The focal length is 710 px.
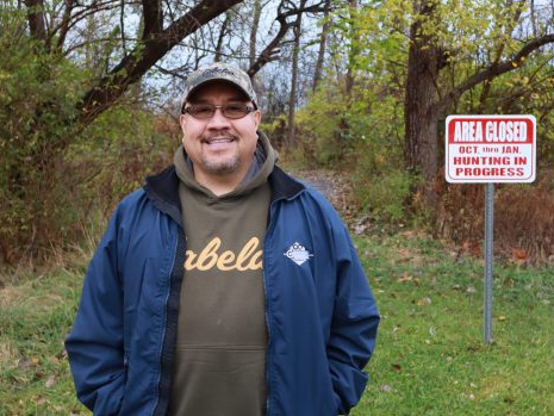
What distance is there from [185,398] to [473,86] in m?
12.1

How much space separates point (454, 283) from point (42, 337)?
203 inches

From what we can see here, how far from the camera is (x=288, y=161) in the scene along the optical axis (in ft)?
106

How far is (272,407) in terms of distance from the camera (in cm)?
237

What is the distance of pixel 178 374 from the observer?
2.38 meters

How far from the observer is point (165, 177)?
254 cm

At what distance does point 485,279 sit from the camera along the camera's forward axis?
664 cm

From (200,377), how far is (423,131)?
12.3m

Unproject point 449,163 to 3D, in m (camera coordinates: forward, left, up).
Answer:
(6.69, -1.65, 0.42)

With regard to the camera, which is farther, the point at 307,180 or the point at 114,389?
the point at 307,180

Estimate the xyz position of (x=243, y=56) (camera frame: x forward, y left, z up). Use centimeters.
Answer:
(1220, 58, 261)

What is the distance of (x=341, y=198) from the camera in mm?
17862

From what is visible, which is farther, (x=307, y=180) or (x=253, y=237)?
(x=307, y=180)

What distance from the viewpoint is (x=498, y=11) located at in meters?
12.0

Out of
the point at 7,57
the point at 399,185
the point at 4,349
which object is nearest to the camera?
the point at 4,349

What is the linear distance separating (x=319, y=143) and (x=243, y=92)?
87.0 ft

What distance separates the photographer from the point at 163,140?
11.2 metres

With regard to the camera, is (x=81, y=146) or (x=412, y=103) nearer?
(x=81, y=146)

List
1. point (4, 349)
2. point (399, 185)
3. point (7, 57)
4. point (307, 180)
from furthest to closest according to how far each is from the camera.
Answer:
point (307, 180)
point (399, 185)
point (7, 57)
point (4, 349)

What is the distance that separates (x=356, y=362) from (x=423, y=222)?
433 inches

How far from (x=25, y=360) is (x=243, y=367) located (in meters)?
4.13

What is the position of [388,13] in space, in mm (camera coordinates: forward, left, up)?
(12456, -1984, 3440)

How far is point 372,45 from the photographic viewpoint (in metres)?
13.7
